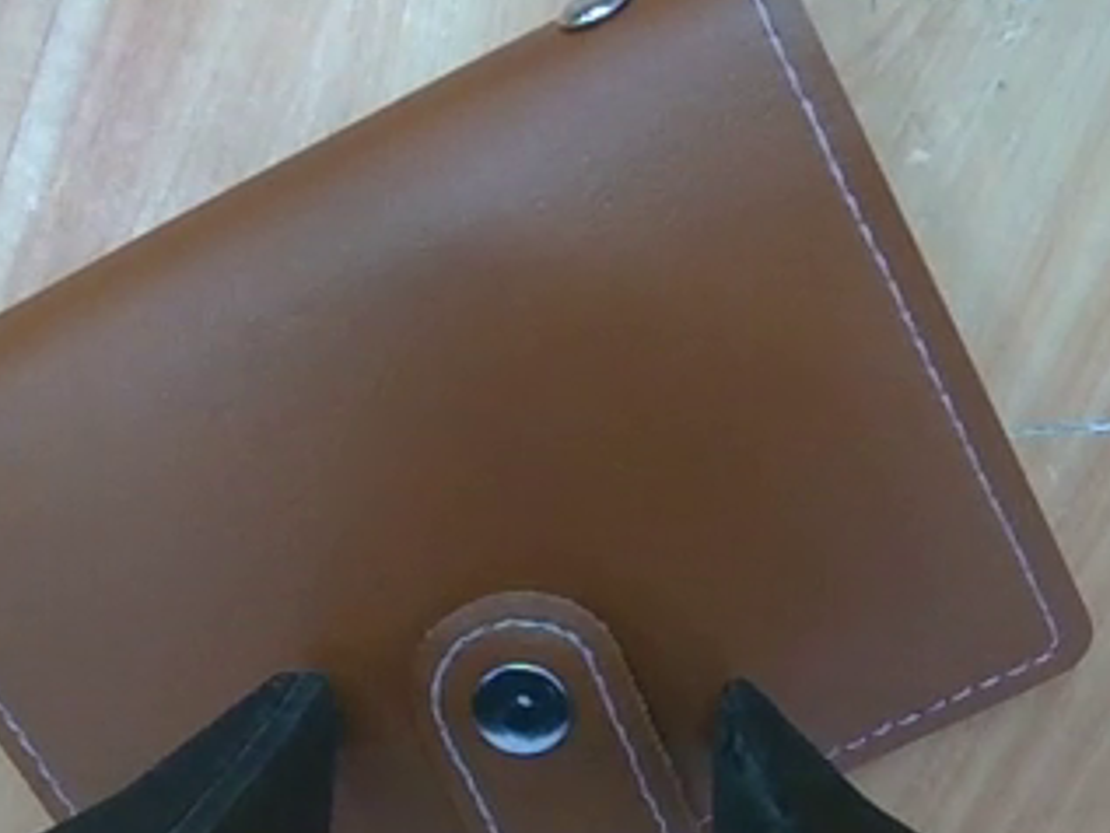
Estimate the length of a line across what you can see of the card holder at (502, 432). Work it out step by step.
Actual span: about 10.0 cm
Edge pixels: (28, 778), (932, 286)
Span in pixels = sqrt((932 - 28)^2 + (778 - 286)^2) = 1029 px
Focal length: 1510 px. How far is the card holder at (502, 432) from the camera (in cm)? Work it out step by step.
Depth = focal length * actual span / span in pixels = 1510 * 10.0 / 1029 = 14.7 cm
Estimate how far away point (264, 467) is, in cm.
14.3
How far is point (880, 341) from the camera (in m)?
0.137
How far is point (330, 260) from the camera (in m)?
0.140
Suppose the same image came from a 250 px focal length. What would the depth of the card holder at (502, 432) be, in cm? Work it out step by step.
Depth = focal length * actual span / span in pixels = 250 * 10.0 / 1029 = 2.4 cm
